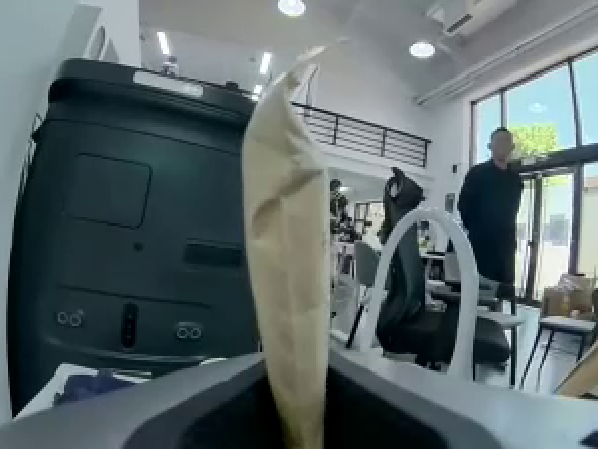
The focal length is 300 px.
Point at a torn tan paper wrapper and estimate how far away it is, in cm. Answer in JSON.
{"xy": [284, 174], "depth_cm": 7.6}
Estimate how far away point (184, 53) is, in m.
5.447
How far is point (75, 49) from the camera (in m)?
1.363
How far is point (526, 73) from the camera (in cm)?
459.7
